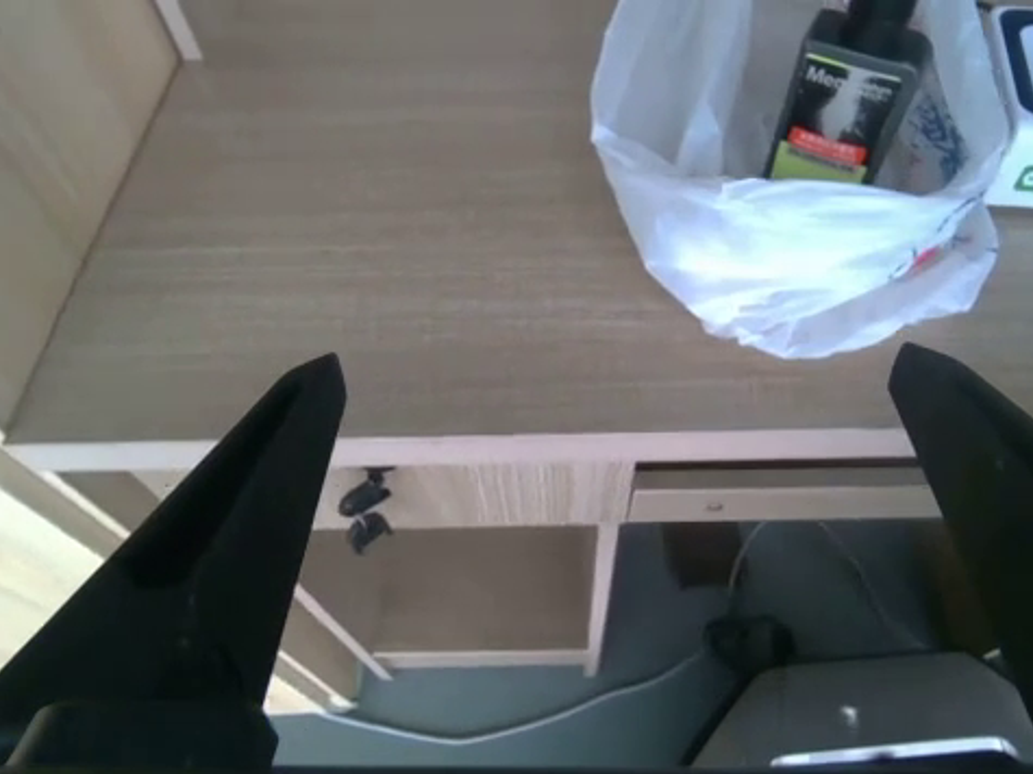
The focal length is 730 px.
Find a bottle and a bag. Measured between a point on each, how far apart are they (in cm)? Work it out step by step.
Bottle: at (864, 55), depth ≈ 34.3 cm
Bag: at (805, 264), depth ≈ 32.1 cm
Difference in the image plane ≈ 11.1 cm
Depth difference = 34.3 - 32.1 = 2.2 cm
Straight-line distance = √(difference in the image plane² + depth difference²) = √(11.1² + 2.2²) = 11.3 cm
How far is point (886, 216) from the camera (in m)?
0.311
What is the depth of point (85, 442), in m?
0.339
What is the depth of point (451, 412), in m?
0.346
